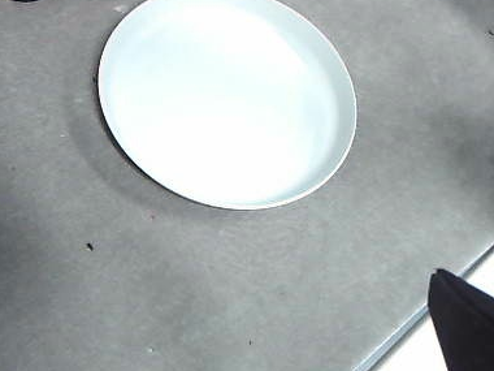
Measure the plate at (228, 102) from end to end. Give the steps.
Real span ≈ 18.6 cm
Edge pixels: (110, 39), (345, 156)
Apparent span = √((345 − 110)² + (156 − 39)²) = 263 px
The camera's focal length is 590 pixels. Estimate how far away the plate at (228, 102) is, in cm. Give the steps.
Depth = focal length × real span / apparent span = 590 × 18.6 / 263 = 41.7 cm
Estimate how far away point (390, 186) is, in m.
0.425
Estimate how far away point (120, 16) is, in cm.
44.8
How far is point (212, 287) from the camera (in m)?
0.364
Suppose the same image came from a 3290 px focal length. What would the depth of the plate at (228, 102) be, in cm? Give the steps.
Depth = focal length × real span / apparent span = 3290 × 18.6 / 263 = 232.7 cm
